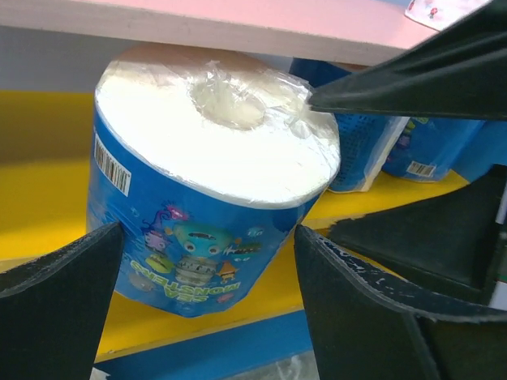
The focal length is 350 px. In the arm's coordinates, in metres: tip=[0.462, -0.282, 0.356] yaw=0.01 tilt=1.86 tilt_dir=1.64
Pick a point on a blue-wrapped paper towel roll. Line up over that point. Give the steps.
Blue-wrapped paper towel roll: pixel (203, 205)
Going straight down, the gripper lands at: (207, 231)
Offset right in the picture ≈ -0.006 m
Offset up in the picture ≈ -0.020 m, ignoring height (the point only appears above the landing spot because of the viewpoint)
Picture right, in the arm's axes = (cos(yaw), sin(yaw)) = (cos(0.01), sin(0.01)) = (1.000, 0.010)
Picture up, in the arm's axes = (-sin(yaw), cos(yaw)) = (-0.010, 1.000)
Move = offset right × picture right + offset up × picture up = -0.006 × (1.000, 0.010) + (-0.020) × (-0.010, 1.000) = (-0.006, -0.020) m
New position = tip + move = (0.462, -0.282) + (-0.006, -0.020) = (0.456, -0.302) m
Length of the move = √((-0.006)² + (-0.020)²) = 0.021 m
Lined up to begin with (within 0.02 m)? 0.021 ≥ 0.02, so no
